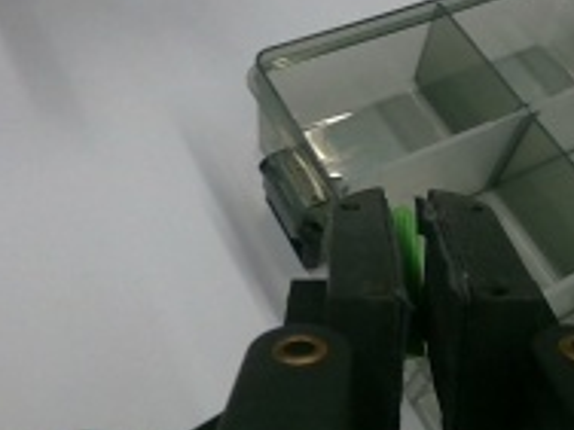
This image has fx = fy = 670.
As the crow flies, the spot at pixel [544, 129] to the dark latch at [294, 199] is 7 centimeters.
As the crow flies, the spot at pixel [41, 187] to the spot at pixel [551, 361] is 18 centimeters.
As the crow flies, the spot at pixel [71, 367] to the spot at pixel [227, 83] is 11 centimeters.
